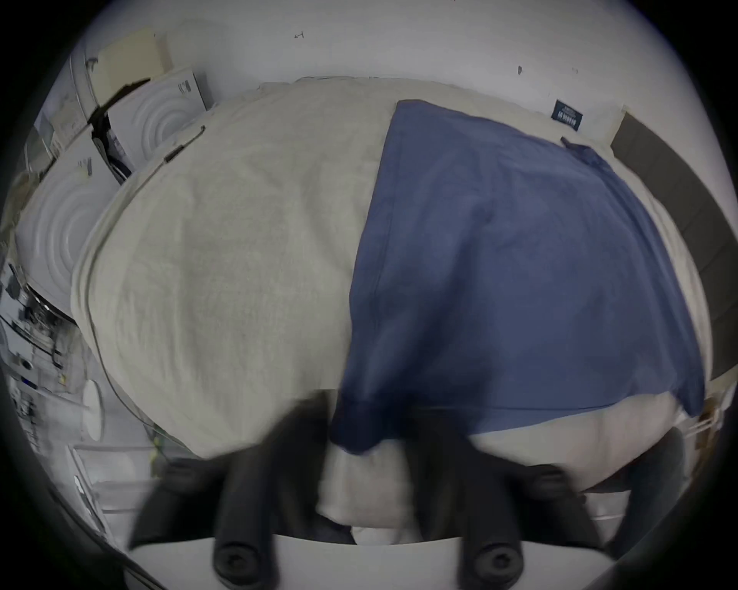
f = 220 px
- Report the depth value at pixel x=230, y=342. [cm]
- 12.9 centimetres
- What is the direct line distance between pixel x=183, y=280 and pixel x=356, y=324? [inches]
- 6.5 inches
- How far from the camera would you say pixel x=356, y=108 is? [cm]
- 30.1 centimetres
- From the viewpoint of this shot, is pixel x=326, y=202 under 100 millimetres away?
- no
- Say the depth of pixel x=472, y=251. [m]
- 0.155 metres
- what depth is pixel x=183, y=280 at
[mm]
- 152 millimetres
